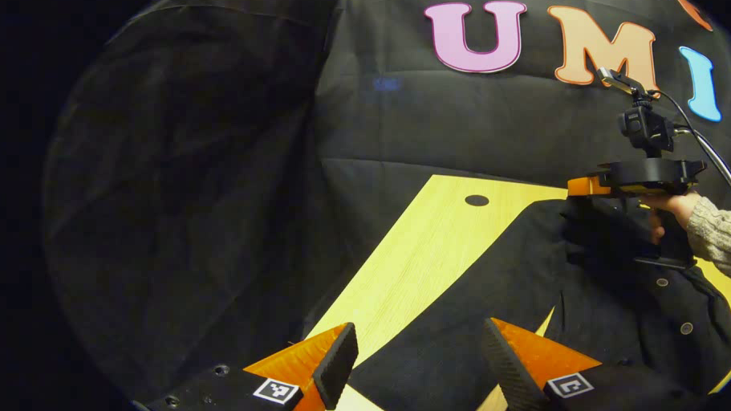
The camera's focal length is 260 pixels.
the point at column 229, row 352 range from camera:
46 cm.
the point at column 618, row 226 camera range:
27 cm.
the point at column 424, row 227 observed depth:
43 cm.
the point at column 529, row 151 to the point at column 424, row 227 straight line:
42 cm.
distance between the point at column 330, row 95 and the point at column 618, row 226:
87 cm.
